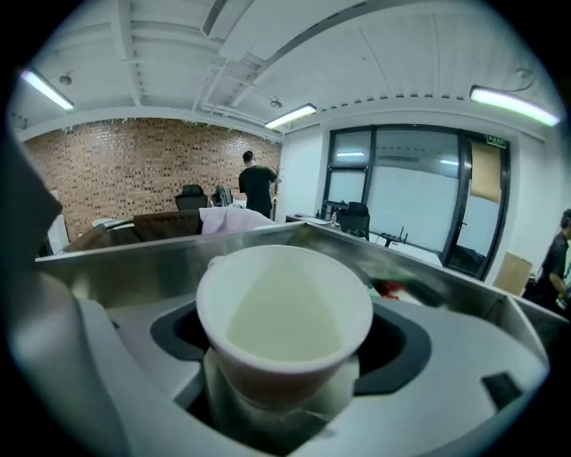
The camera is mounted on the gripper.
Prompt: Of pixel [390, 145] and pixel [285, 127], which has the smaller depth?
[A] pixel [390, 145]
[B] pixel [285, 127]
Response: [A]

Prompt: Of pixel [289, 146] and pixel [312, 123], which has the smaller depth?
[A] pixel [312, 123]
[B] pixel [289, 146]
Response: [A]

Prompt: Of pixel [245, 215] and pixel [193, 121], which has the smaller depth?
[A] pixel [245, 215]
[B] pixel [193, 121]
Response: [A]

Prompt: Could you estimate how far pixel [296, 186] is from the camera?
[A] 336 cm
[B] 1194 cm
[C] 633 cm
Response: [A]

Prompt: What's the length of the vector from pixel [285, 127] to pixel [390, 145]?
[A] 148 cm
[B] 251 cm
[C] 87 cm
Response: [B]

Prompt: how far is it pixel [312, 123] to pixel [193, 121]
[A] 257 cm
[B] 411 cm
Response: [A]

